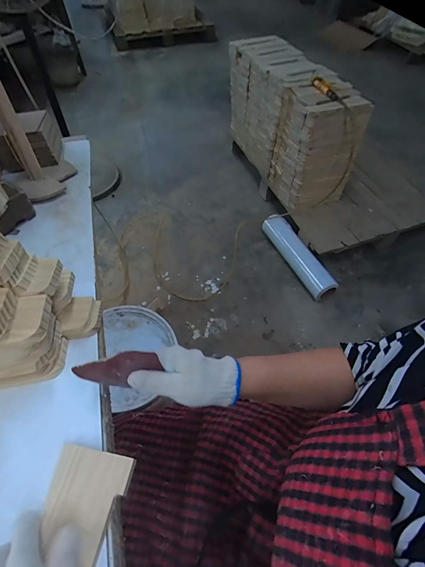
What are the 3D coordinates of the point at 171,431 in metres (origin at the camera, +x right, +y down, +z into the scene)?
(-0.068, 0.244, 0.501)

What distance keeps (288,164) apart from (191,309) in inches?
29.57

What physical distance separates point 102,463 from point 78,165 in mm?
623

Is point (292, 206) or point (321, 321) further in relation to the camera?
point (292, 206)

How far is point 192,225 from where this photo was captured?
1516 mm

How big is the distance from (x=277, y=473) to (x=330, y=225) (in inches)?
47.46

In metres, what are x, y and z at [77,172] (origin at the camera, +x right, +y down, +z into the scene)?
(-0.303, -0.248, 0.682)

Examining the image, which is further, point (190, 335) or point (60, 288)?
point (190, 335)

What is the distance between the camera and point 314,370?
0.367 metres

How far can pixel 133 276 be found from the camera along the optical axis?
52.55 inches

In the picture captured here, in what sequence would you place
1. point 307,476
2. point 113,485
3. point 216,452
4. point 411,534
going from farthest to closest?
point 216,452 > point 113,485 > point 307,476 > point 411,534

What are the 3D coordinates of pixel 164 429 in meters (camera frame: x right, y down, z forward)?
(-0.079, 0.243, 0.506)

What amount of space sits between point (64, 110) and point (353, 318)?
2.217m

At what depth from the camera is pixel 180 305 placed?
1.239m

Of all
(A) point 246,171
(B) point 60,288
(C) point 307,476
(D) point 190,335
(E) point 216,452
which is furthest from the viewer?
(A) point 246,171

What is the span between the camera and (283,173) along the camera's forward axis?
1.380m

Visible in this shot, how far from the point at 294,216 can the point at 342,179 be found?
24.4 cm

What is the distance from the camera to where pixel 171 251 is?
1.412 metres

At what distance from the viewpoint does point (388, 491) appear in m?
0.200

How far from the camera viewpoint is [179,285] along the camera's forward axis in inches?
51.63

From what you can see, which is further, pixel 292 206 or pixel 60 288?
pixel 292 206

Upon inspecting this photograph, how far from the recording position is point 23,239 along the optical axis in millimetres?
554

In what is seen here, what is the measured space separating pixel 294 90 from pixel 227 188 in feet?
1.915
